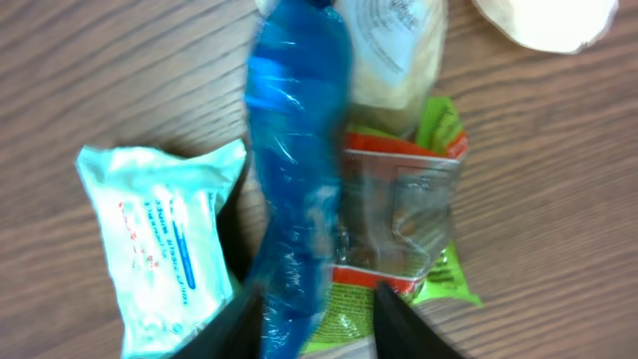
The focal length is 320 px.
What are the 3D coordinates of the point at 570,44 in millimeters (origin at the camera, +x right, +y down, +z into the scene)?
(127, -67, 160)

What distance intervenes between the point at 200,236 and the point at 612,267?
267mm

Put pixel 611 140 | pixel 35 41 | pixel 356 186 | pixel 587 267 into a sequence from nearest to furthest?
pixel 356 186
pixel 35 41
pixel 611 140
pixel 587 267

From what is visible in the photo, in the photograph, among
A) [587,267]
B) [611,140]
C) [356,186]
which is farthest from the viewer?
[587,267]

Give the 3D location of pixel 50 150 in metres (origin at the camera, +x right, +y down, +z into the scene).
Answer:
(-0.155, -0.016, 0.186)

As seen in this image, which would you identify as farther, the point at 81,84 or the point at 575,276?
the point at 575,276

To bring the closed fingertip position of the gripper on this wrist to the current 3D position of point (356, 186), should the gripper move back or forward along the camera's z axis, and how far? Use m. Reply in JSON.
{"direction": "forward", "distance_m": 0.052}

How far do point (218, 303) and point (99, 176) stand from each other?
91 millimetres

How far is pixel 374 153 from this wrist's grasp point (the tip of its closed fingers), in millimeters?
69

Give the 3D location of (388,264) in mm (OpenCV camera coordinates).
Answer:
(35, 42, 158)

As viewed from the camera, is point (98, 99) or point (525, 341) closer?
point (98, 99)

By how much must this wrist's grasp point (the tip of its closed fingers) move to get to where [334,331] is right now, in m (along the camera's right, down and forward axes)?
(0.010, 0.051, 0.086)

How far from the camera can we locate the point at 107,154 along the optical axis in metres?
0.168

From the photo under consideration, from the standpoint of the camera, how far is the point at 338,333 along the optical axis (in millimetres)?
182

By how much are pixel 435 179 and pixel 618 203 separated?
0.505 feet

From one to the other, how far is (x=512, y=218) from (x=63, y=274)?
0.963 ft

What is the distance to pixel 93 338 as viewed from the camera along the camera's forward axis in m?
0.224

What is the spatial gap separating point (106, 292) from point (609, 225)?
1.096 ft

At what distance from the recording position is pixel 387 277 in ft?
0.526

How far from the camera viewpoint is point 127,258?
0.172 meters

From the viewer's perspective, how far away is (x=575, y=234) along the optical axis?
20.9 centimetres

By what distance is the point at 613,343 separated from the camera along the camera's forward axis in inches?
9.17

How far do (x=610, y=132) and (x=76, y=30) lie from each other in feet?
1.011

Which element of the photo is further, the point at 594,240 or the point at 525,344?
the point at 525,344

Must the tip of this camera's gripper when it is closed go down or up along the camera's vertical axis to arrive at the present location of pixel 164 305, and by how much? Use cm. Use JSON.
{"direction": "down", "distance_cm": 3.5}

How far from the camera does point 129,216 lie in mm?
165

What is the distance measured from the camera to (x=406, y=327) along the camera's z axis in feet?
0.212
